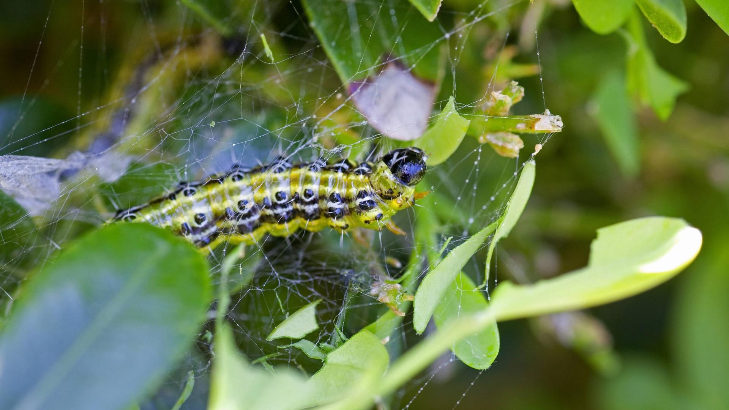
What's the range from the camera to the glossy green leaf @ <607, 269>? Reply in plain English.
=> I'd say 0.050 m.
